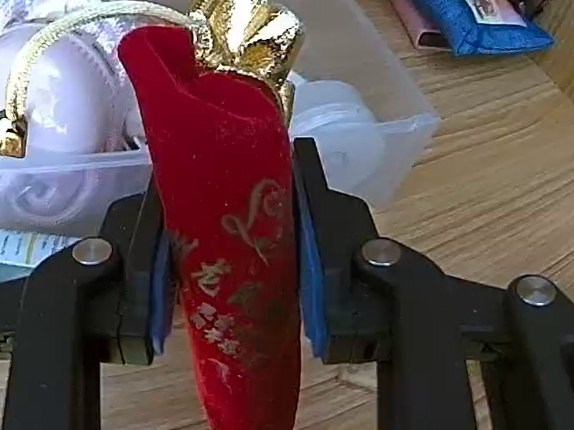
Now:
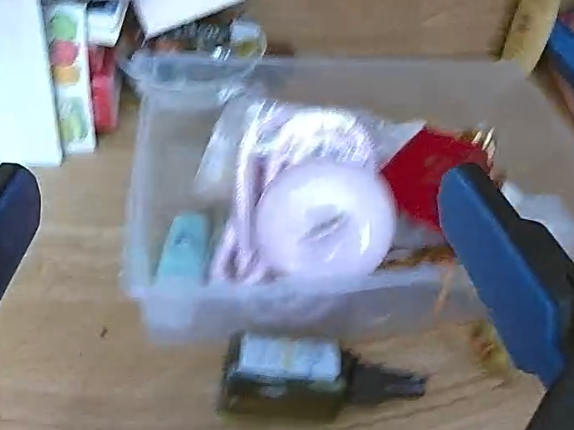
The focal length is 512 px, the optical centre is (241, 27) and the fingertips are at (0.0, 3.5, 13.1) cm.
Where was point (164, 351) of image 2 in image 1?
out of view
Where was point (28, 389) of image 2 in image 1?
out of view
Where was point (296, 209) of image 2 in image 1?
out of view
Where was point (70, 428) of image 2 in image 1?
out of view
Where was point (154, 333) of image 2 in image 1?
out of view
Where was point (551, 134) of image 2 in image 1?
[357, 29]
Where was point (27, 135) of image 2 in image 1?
out of view
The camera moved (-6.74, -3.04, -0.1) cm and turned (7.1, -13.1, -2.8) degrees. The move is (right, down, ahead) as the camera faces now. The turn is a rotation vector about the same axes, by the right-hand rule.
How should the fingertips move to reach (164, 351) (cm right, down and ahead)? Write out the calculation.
Same point in image 1: out of view, so can't triangulate
Estimated depth ≈ 21.6 cm
Right of the camera ≈ -3.9 cm
Down from the camera ≈ 16.2 cm
Offset = (right, down, depth) - fingertips = (-3.9, 16.2, 21.6) - (0.0, 3.5, 13.1) = (-3.9, 12.7, 8.5) cm
Between the fingers? no
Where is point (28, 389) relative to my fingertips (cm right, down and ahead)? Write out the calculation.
Same point in image 1: out of view, so can't triangulate
Estimated depth ≈ 18.3 cm
Right of the camera ≈ -10.2 cm
Down from the camera ≈ 17.3 cm
Offset = (right, down, depth) - fingertips = (-10.2, 17.3, 18.3) - (0.0, 3.5, 13.1) = (-10.2, 13.8, 5.2) cm
Between the fingers? no
